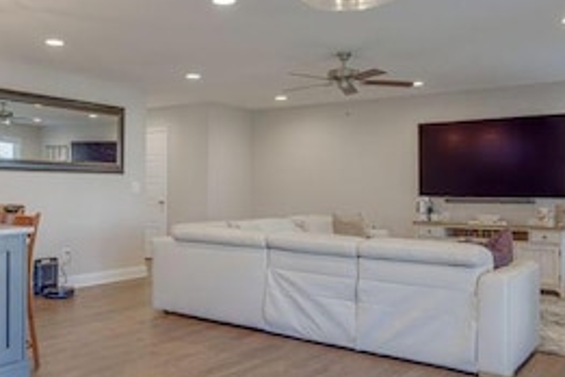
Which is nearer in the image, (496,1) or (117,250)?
(496,1)

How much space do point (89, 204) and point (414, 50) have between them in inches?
161

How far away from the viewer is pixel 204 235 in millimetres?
5232

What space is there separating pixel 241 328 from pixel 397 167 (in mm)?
4402

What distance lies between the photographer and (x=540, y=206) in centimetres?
781

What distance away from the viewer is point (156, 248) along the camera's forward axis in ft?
18.0

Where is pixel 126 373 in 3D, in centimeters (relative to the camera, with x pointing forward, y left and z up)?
(379, 101, -118)

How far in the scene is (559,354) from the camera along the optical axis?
474 centimetres

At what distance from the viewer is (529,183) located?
305 inches

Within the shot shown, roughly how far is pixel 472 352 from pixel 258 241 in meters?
1.77

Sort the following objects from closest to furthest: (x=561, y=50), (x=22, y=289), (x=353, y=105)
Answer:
1. (x=22, y=289)
2. (x=561, y=50)
3. (x=353, y=105)

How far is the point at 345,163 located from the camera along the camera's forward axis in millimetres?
9191

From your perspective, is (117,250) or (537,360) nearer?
(537,360)

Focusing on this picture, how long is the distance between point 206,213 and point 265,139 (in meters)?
1.68

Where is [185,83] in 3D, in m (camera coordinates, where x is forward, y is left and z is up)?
(7.44, 1.25, 1.31)

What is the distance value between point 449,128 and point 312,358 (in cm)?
480

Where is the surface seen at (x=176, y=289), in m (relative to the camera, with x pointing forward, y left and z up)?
(5.41, 0.98, -0.91)

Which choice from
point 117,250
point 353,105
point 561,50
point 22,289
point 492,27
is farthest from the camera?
point 353,105

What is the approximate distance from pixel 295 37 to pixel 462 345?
279cm

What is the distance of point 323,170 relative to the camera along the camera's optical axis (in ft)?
30.8

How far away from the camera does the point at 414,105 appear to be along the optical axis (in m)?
8.62

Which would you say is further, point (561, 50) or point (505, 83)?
point (505, 83)

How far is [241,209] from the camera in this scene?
9925 mm
